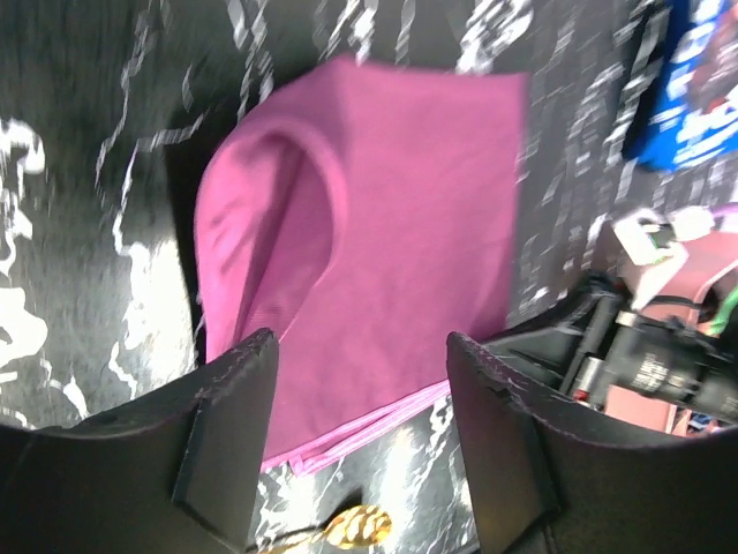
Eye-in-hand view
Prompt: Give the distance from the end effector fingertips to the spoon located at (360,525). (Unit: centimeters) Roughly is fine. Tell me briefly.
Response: approx 27 centimeters

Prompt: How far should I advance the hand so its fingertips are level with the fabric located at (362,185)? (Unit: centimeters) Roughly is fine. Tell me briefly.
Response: The fabric located at (362,185): 14 centimeters.

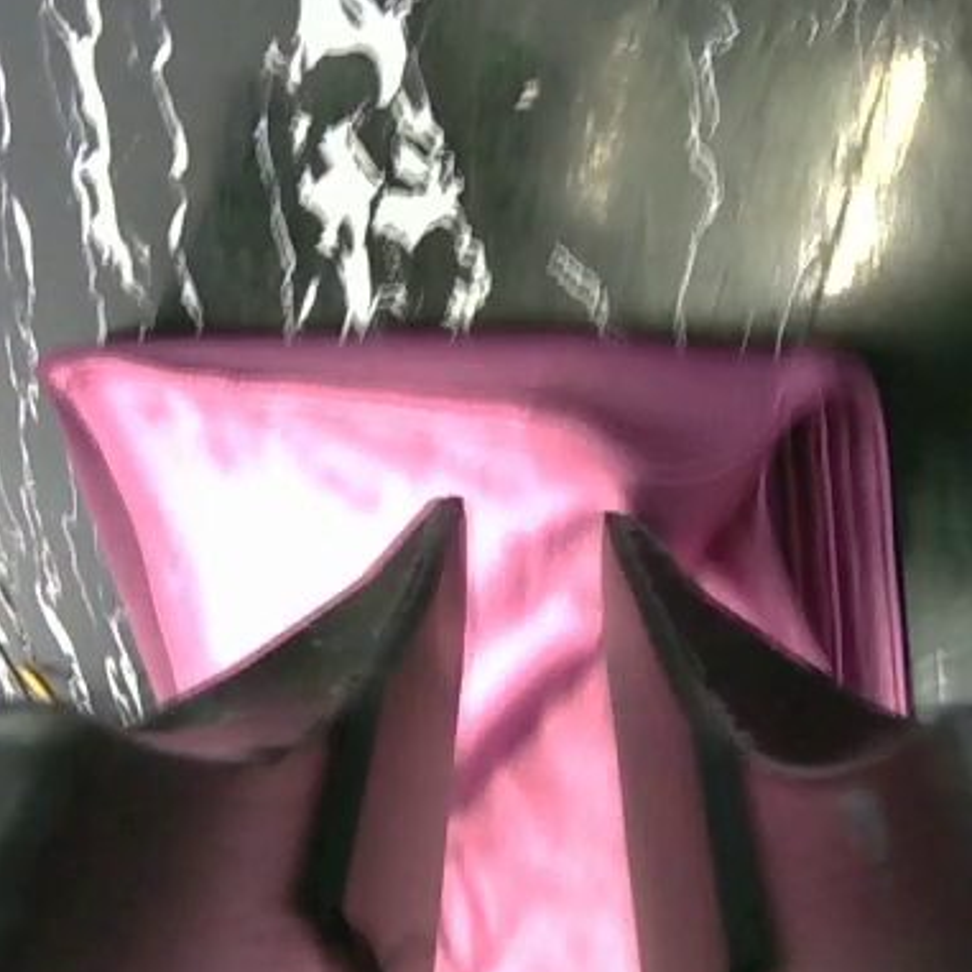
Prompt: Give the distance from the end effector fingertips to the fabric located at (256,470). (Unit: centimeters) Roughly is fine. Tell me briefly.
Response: approx 12 centimeters

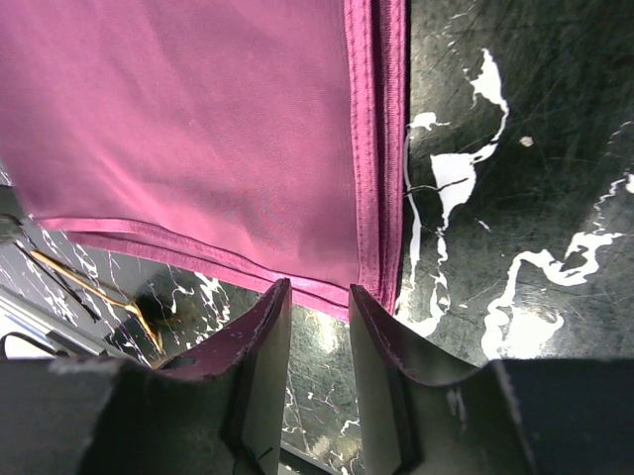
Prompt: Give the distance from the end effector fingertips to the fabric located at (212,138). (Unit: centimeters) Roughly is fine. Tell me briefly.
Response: approx 7 centimeters

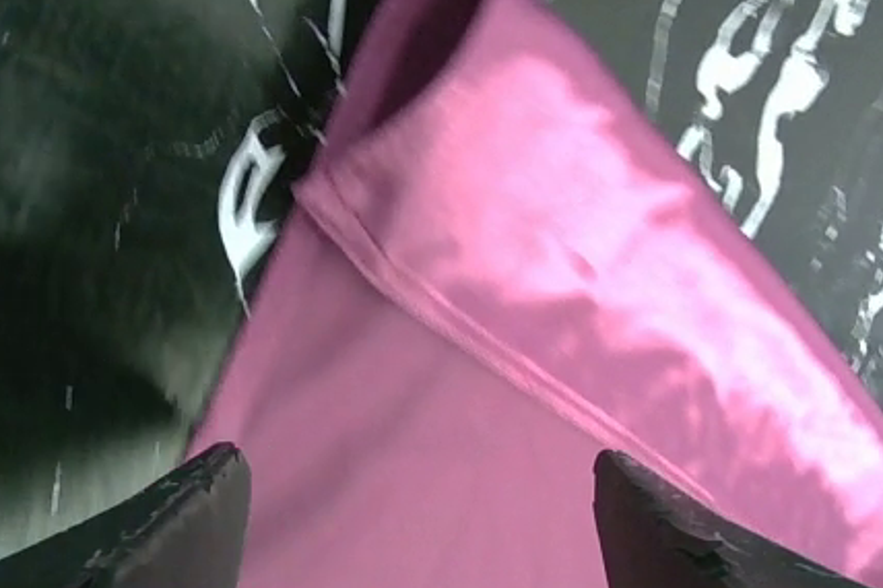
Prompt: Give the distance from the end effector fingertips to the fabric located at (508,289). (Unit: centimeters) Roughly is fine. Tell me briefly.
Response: approx 6 centimeters

